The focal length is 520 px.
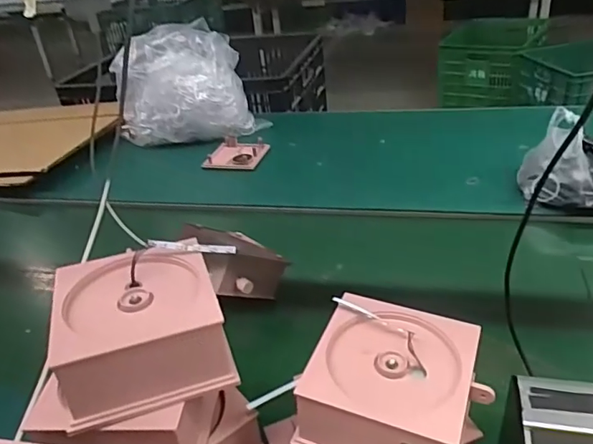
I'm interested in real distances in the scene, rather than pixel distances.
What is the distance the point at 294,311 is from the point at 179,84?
23.54 inches

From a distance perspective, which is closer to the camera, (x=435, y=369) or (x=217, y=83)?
(x=435, y=369)

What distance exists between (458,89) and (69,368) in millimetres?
2447

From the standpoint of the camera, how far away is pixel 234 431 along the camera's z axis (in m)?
0.387

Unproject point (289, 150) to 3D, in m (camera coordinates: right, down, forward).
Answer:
(-0.014, -0.141, 1.011)

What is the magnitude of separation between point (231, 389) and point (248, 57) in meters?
2.084

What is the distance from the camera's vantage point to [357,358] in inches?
14.16

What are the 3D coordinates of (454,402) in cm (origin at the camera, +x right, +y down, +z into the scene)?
(9.9, 11.3, 32.3)

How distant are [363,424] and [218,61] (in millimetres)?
922

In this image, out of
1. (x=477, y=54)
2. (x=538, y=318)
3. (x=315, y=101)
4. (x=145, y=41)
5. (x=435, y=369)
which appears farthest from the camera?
(x=477, y=54)

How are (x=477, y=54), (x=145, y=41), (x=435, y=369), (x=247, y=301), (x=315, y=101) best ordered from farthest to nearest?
(x=477, y=54) → (x=315, y=101) → (x=145, y=41) → (x=247, y=301) → (x=435, y=369)

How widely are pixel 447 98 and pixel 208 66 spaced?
1.677m

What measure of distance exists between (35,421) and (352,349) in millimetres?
218

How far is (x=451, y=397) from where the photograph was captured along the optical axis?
0.327 m

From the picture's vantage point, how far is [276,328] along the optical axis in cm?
63.3

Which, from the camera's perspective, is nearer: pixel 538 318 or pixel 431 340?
pixel 431 340

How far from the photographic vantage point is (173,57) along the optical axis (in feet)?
3.432

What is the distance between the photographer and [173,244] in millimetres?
382

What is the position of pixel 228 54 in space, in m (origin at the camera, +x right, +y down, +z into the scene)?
(-0.147, -0.363, 1.116)

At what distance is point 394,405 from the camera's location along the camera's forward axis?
326 mm

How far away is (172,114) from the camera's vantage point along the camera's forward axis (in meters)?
1.063

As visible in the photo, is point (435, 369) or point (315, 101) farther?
point (315, 101)

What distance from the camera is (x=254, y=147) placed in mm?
1025
